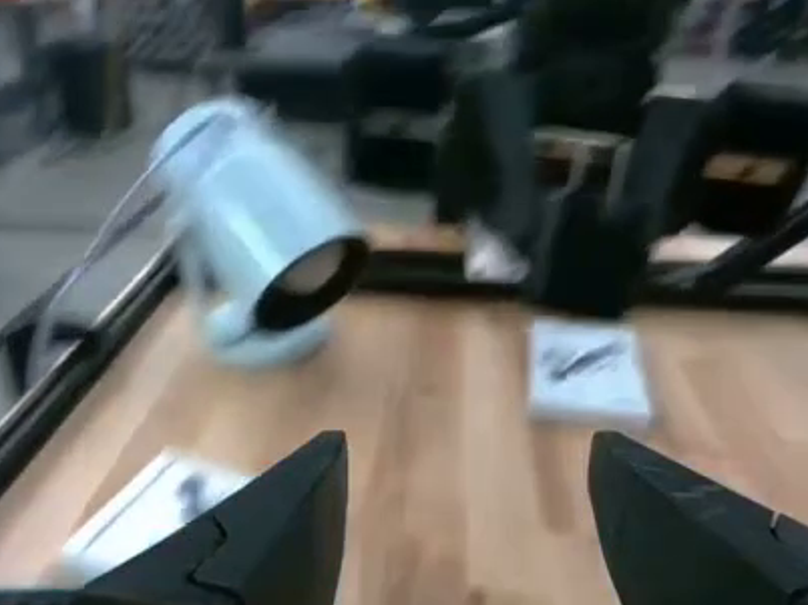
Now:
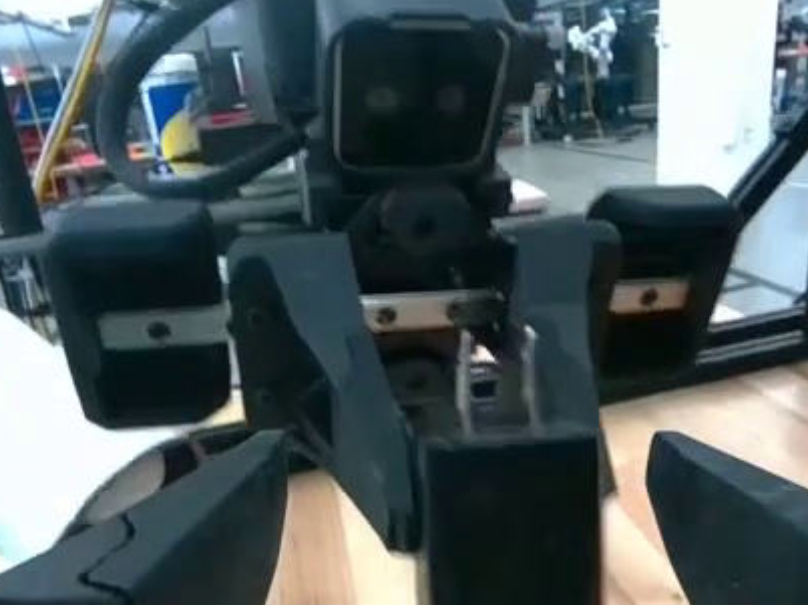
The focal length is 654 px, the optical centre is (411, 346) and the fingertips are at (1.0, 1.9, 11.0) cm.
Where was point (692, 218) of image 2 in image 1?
[792, 111]
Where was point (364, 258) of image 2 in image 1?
[543, 98]
